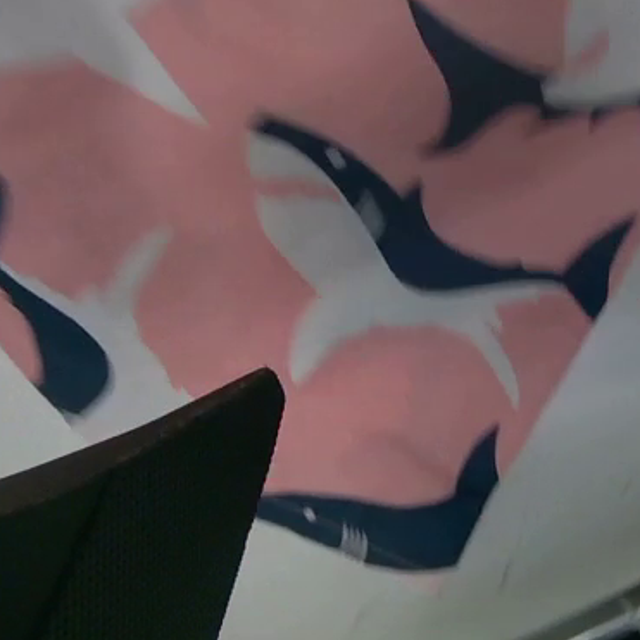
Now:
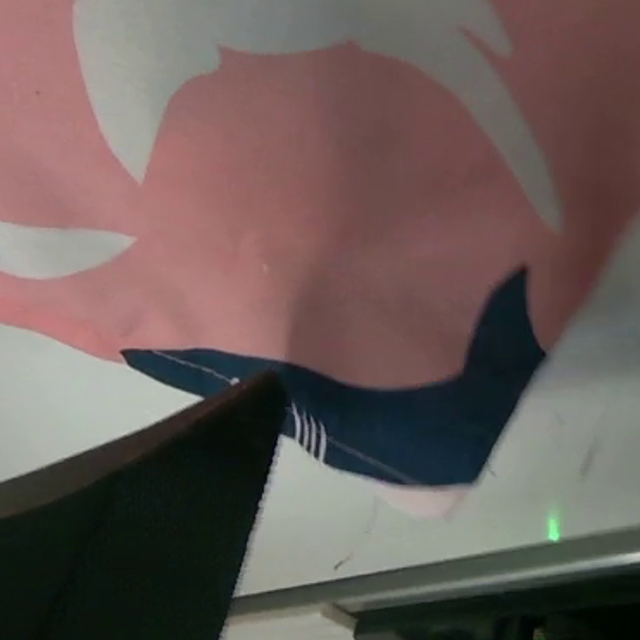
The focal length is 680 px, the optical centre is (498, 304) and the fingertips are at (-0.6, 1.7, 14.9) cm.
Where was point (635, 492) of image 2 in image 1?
[530, 602]
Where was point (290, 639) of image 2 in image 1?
out of view
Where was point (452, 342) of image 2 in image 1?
[448, 474]
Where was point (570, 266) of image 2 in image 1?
[519, 425]
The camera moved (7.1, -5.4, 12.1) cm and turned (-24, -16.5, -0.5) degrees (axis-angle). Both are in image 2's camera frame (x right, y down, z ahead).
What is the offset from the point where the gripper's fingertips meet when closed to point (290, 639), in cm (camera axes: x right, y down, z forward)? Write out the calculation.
In image 1: out of view, so can't triangulate
Depth ≈ 32.4 cm
Right of the camera ≈ -10.0 cm
Down from the camera ≈ 16.1 cm
Offset = (right, down, depth) − fingertips = (-10.0, 16.1, 32.4) − (-0.6, 1.7, 14.9) = (-9.4, 14.4, 17.5) cm
Between the fingers? no
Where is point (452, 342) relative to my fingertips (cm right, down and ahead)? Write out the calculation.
In image 1: (448, 474)
Lens distortion: small
Without the rotation = (448, 474) rotated by (24, 16.5, 0.5) degrees = (648, 183)
Shift in x = 648 − 452 = 196 px
Pixels from centre = 648 − 498 = 150 px
Depth = (focal length × move right − pixels from centre × move ahead) ÷ shift = (680 × 7.1 − 150 × 12.1) ÷ 196 = (4828 − 1815) ÷ 196 = 3013 ÷ 196 = 15.4 cm
Right of the camera = (x − centre x) × depth ÷ focal length = (452 − 498) × 15.4 ÷ 680 = -1.0 cm
Down from the camera = (y − centre y) × depth ÷ focal length = (342 − 304) × 15.4 ÷ 680 = 0.9 cm
Offset = (right, down, depth) − fingertips = (-1.0, 0.9, 15.4) − (-0.6, 1.7, 14.9) = (-0.4, -0.8, 0.5) cm
Between the fingers? maybe
